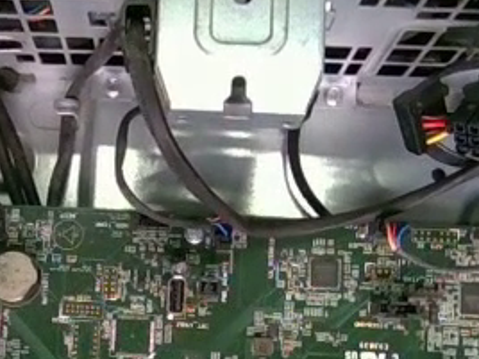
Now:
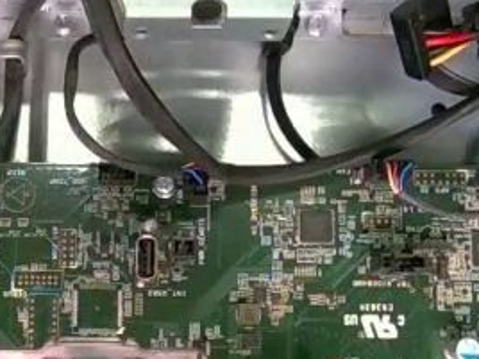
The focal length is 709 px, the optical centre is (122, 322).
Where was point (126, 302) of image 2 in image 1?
[157, 332]
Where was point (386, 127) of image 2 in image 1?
[391, 189]
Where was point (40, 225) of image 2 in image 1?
[86, 262]
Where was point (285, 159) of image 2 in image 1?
[301, 213]
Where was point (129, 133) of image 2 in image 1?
[165, 184]
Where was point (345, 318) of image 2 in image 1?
[346, 354]
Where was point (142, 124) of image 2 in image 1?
[177, 179]
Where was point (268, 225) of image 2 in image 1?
[283, 271]
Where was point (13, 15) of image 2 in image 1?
[70, 77]
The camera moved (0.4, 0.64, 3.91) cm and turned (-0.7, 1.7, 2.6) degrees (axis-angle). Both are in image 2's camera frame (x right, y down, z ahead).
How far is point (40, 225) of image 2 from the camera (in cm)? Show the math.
In image 1: (86, 262)
Lens distortion: small
Corrected for the turn = (86, 262) rotated by (0.7, -1.7, -2.6) degrees = (62, 255)
Shift in y = 255 − 225 = 30 px
Pixels from centre = 255 − 322 = -67 px
Depth = (focal length × move down − pixels from centre × move ahead) / shift = (709 × 0.64 − (-67) × 3.91) / 30 = (453.76 − (-261.97)) / 30 = 715.73 / 30 = 23.9 cm
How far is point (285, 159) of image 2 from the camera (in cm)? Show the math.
In image 1: (301, 213)
Lens distortion: small
Corrected for the turn = (301, 213) rotated by (0.7, -1.7, -2.6) degrees = (274, 197)
Shift in y = 197 − 159 = 38 px
Pixels from centre = 197 − 322 = -125 px
Depth = (focal length × move down − pixels from centre × move ahead) / shift = (709 × 0.64 − (-125) × 3.91) / 38 = (453.76 − (-488.75)) / 38 = 942.51 / 38 = 24.8 cm
